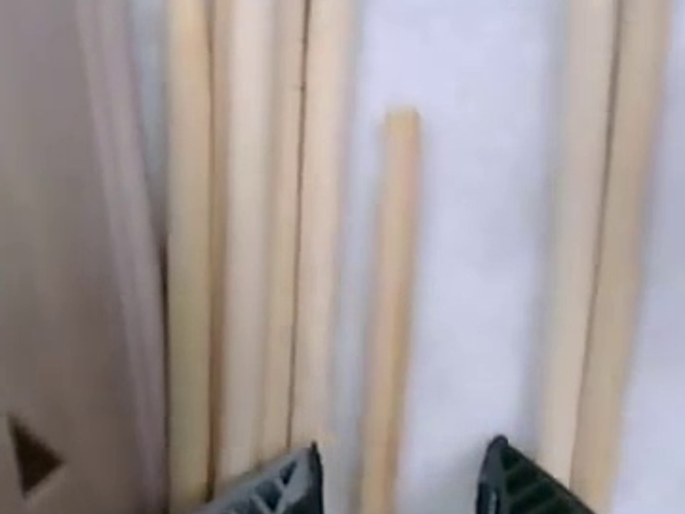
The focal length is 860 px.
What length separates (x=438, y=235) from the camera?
0.411 feet

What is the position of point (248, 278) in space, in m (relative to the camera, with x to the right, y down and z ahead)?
(-0.014, 0.003, 0.124)

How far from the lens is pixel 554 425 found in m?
0.125

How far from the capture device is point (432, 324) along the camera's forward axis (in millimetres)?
128

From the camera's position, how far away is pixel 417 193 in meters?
0.124

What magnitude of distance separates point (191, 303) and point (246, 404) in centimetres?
1.8

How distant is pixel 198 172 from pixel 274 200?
0.011m

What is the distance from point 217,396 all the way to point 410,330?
31 mm

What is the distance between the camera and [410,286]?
126mm

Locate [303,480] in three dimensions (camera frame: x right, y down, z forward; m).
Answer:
(-0.005, 0.031, 0.119)

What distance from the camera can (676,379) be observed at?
123 mm

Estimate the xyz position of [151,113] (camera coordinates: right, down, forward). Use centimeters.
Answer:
(-2.8, -2.1, 12.7)

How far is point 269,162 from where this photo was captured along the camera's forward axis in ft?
0.398

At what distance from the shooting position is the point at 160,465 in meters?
0.133

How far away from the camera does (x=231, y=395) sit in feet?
0.424

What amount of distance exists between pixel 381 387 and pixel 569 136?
1.77 inches

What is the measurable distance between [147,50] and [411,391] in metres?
0.063
